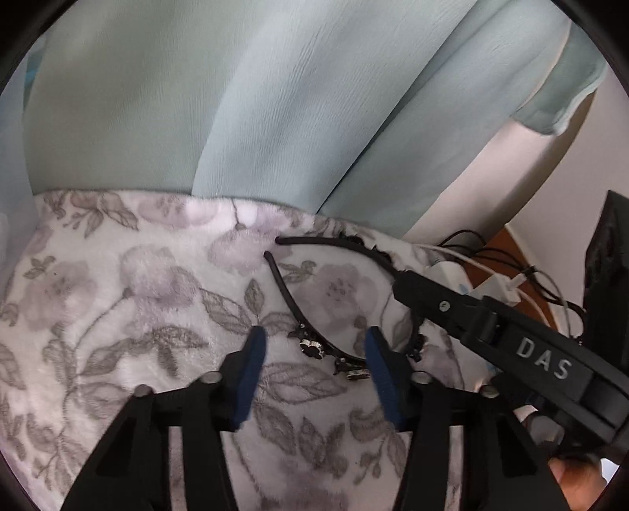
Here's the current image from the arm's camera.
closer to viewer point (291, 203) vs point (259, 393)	point (259, 393)
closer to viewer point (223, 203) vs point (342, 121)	point (342, 121)
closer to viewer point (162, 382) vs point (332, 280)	point (162, 382)
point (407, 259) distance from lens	0.255 metres
